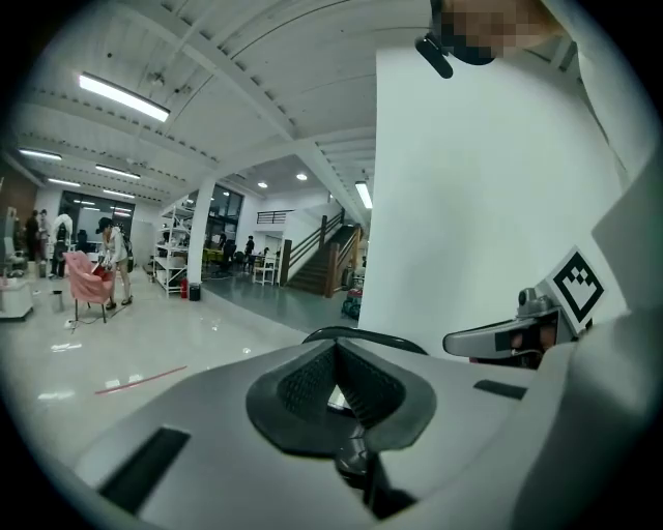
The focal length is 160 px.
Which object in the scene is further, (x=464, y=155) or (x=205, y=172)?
(x=205, y=172)

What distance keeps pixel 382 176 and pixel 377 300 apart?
1.257ft

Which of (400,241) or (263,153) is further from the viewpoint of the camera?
(263,153)

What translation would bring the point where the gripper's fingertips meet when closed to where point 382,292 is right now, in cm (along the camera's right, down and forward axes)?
(13.4, 3.2, 32.9)

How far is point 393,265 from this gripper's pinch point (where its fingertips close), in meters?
0.363

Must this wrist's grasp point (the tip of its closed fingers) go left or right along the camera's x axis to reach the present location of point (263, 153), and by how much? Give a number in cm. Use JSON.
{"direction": "left", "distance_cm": 107.6}

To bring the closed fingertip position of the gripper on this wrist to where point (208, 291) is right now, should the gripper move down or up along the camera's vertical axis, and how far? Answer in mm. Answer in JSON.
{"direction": "down", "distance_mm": 498}

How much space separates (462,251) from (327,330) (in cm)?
45.6

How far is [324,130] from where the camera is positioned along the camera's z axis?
162.2 cm

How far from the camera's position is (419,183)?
1.339ft

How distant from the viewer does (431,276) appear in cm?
39.6

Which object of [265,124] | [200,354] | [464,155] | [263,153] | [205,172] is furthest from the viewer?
[205,172]

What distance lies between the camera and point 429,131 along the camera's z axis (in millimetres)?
390

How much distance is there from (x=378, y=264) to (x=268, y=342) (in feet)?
6.415

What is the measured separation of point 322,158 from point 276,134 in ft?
2.718

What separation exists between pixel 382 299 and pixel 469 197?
1.325ft

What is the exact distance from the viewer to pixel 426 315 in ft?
1.303

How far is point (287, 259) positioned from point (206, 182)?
2.720 m

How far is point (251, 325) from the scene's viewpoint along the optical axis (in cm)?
205.0

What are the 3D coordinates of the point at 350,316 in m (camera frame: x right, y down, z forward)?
(0.280, 0.871, 2.487)

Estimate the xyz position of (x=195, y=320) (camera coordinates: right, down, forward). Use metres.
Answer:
(-2.115, 0.879, 1.871)

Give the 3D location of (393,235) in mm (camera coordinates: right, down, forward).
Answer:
(172, -80, 434)

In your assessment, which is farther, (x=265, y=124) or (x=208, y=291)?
(x=208, y=291)

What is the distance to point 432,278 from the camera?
395 mm

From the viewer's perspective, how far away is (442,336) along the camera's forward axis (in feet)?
1.243

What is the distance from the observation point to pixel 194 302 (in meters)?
2.472

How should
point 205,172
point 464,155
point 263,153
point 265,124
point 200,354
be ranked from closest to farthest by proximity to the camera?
point 464,155
point 200,354
point 265,124
point 263,153
point 205,172
